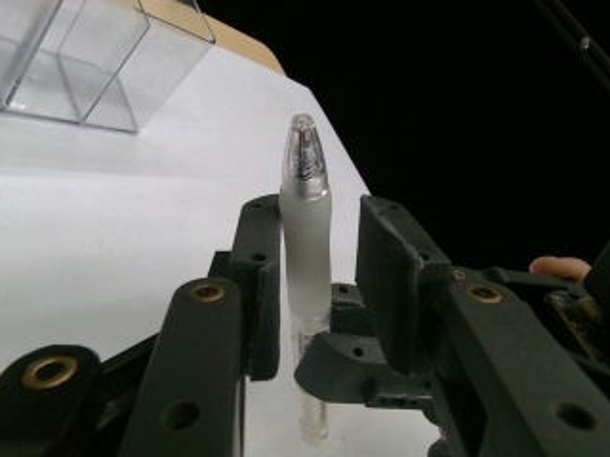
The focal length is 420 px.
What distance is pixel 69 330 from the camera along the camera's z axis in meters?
0.182

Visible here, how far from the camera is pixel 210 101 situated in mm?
375

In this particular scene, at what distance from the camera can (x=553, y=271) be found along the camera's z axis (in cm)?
19.2

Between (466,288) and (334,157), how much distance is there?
475 mm

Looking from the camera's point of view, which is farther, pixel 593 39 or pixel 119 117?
pixel 593 39

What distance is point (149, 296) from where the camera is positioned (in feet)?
0.731

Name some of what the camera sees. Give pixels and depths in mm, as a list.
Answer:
- pen (304, 237): 98 mm

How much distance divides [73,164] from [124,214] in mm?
39

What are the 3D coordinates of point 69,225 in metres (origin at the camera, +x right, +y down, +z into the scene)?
(-0.121, -0.002, 0.209)

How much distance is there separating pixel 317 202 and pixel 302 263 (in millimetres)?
26

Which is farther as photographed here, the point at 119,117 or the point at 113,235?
the point at 119,117

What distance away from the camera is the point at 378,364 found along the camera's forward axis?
11.8 centimetres

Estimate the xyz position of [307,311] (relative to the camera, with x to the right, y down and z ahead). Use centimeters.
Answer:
(0.1, 2.4, 12.2)

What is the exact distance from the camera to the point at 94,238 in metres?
0.215

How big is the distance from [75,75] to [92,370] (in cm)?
20.4

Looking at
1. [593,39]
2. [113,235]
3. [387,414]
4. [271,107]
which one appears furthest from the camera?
[593,39]

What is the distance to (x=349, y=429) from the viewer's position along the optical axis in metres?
0.287

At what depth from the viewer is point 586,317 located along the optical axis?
159mm
